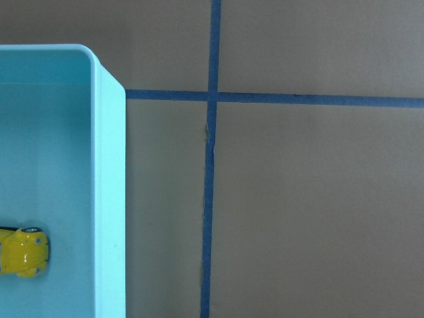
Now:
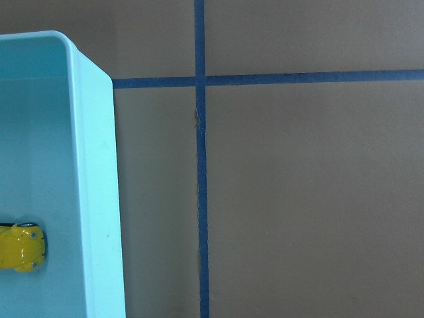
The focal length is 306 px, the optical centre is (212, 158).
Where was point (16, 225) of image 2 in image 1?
[20, 230]
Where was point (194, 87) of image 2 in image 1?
[206, 102]
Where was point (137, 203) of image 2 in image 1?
[143, 213]
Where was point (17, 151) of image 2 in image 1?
[25, 155]
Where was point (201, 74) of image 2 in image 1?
[213, 90]
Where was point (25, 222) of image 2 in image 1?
[29, 227]
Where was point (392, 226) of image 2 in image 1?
[389, 246]
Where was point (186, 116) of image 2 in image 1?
[196, 130]
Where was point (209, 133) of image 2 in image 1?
[218, 148]
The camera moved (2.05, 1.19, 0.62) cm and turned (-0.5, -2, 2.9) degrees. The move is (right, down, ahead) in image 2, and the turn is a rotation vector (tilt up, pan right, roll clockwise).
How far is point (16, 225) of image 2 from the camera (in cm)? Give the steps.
In image 1: (20, 230)
Lens distortion: small
Corrected for the turn = (20, 230) rotated by (0.5, 2, -2.9) degrees = (39, 235)
Shift in x = 39 - 16 = 23 px
Pixels from centre = 39 - 212 = -173 px
Depth = (focal length * move right - pixels from centre * move ahead) / shift = (306 * 2.05 - (-173) * 0.62) / 23 = (627.3 - (-107.26)) / 23 = 734.56 / 23 = 31.9 cm
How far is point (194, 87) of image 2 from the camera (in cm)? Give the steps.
In image 1: (206, 102)
Lens distortion: small
Corrected for the turn = (206, 102) rotated by (0.5, 2, -2.9) degrees = (214, 99)
Shift in x = 214 - 194 = 20 px
Pixels from centre = 214 - 212 = 2 px
Depth = (focal length * move right - pixels from centre * move ahead) / shift = (306 * 2.05 - 2 * 0.62) / 20 = (627.3 - 1.24) / 20 = 626.06 / 20 = 31.3 cm
